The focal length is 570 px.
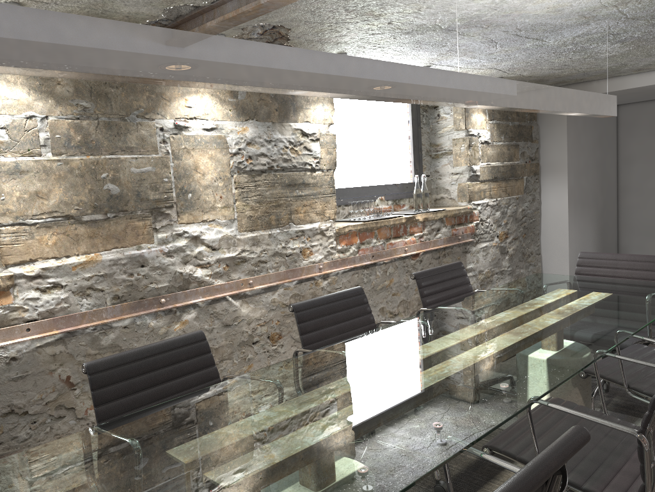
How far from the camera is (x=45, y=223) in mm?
2534

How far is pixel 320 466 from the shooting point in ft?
4.42

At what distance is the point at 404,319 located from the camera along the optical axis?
266cm

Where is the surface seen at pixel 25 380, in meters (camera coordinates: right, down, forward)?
(-1.33, 0.59, 2.49)

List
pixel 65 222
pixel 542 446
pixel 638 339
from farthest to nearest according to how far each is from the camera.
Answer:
pixel 638 339
pixel 65 222
pixel 542 446

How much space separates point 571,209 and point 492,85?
13.1 ft

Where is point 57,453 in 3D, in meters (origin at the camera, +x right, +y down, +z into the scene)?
(-0.72, 0.55, 1.51)

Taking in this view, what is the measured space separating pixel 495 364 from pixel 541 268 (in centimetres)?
429

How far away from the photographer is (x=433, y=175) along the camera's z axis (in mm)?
5157

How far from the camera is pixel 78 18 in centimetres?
113

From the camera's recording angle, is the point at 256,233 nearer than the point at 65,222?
No

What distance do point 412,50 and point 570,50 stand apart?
1184 millimetres

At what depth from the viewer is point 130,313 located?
2.79 metres

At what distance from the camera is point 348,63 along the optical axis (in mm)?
1661

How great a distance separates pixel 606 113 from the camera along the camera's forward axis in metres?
3.05

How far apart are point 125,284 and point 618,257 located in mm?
2774

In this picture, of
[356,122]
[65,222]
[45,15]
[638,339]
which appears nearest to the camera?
[45,15]

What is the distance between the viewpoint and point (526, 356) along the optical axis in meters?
2.03

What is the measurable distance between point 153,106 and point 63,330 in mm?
1171

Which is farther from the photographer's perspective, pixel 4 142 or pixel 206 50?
pixel 4 142

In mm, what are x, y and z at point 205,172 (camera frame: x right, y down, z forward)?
(-668, -399, 3092)

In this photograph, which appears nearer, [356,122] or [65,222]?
[65,222]

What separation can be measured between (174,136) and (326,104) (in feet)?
3.75
